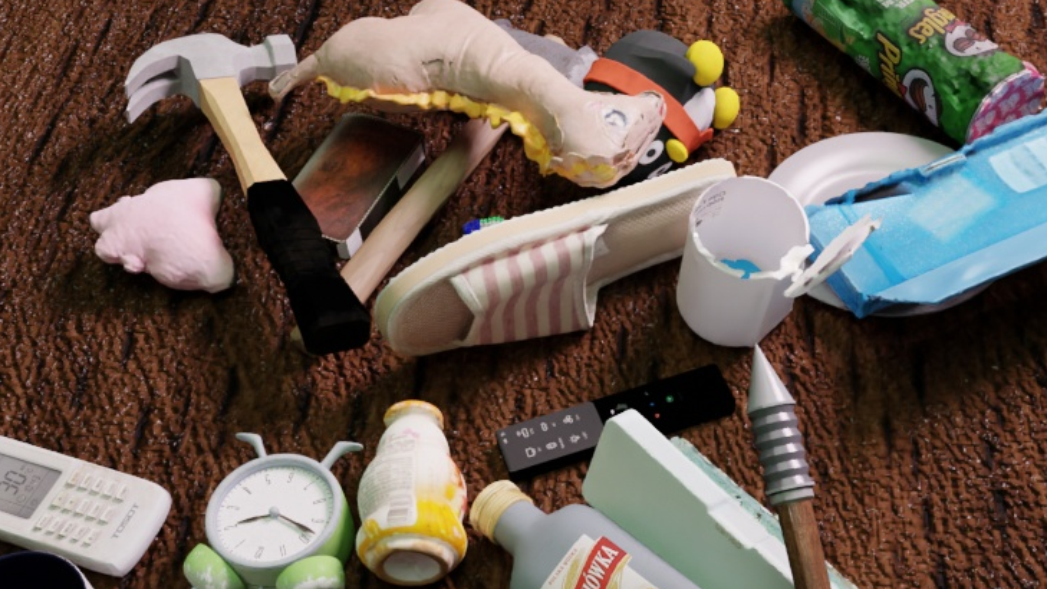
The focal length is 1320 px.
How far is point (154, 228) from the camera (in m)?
0.892
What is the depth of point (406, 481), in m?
0.744
